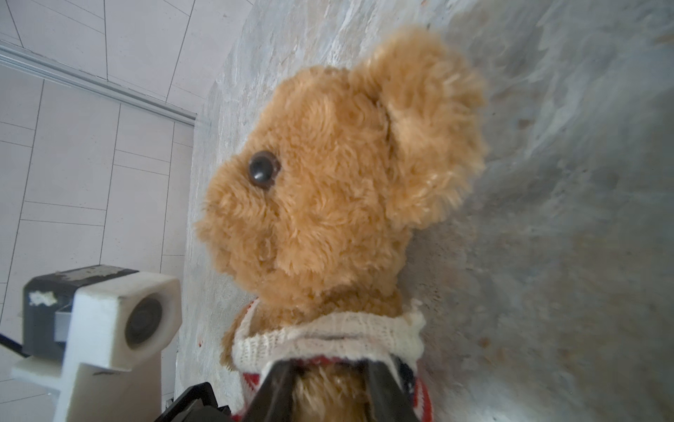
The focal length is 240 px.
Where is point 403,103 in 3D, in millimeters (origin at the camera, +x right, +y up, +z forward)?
(26, 39, 79)

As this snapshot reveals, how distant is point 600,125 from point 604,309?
0.063 metres

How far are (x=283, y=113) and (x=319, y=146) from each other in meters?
0.020

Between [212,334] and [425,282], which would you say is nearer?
[425,282]

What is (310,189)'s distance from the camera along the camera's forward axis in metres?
0.087

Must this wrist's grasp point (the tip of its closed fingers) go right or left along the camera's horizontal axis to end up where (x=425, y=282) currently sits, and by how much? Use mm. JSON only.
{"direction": "right", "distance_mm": 57}

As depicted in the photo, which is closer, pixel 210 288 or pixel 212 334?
pixel 212 334

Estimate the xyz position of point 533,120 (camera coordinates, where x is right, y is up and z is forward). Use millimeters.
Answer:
(91, 43, 103)

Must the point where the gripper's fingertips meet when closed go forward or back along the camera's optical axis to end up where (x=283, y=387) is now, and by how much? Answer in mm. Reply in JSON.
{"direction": "back", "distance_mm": 23}

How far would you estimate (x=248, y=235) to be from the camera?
9.3 centimetres

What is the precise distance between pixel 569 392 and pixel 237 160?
5.99 inches

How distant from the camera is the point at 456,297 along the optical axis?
0.392ft

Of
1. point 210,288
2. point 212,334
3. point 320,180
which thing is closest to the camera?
point 320,180

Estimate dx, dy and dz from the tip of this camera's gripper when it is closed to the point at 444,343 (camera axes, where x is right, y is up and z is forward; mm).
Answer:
(63, -5, 27)

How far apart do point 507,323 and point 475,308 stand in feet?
0.042

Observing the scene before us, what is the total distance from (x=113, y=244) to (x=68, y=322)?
0.656 meters

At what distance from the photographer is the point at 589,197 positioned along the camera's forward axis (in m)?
0.088

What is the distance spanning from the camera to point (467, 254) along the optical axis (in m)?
0.117

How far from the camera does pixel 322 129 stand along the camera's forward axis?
84 mm

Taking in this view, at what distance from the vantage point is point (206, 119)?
56.5 cm

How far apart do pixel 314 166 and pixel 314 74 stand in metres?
0.034

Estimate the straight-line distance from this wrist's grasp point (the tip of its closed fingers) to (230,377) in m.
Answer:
0.296

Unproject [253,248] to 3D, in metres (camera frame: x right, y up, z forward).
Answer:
(-0.028, -0.008, 0.093)

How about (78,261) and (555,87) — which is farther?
(78,261)

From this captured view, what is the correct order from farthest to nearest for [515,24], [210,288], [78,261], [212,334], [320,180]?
[78,261], [210,288], [212,334], [515,24], [320,180]

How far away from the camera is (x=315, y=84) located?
87mm

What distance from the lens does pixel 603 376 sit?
82 millimetres
